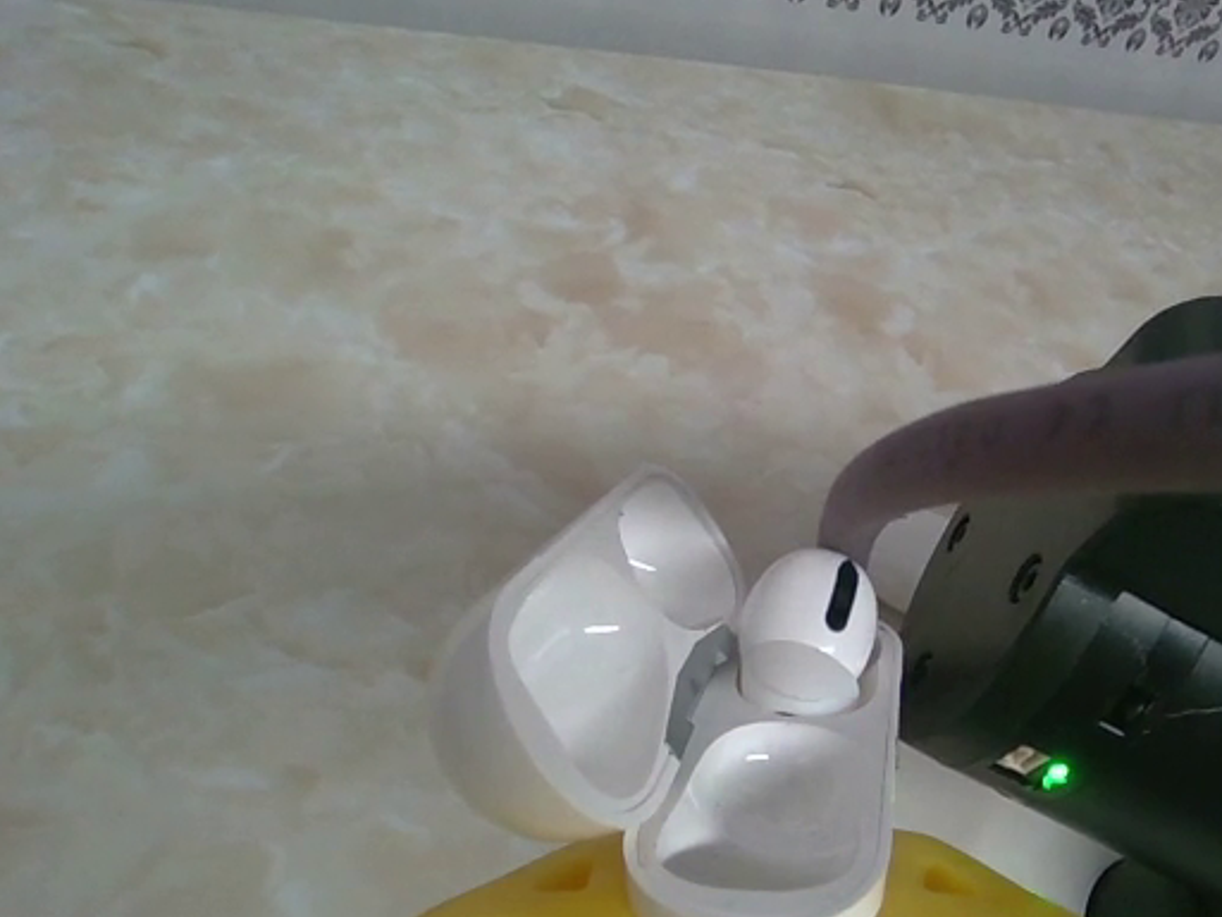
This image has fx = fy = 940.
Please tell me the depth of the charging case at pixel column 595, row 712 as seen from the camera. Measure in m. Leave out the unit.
0.077
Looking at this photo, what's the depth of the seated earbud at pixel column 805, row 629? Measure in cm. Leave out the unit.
9.6
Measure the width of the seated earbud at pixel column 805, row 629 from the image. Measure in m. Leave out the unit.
0.015
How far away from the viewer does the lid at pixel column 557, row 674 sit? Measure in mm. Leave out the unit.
75
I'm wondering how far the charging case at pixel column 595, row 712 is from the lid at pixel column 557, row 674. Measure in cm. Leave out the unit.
0.5
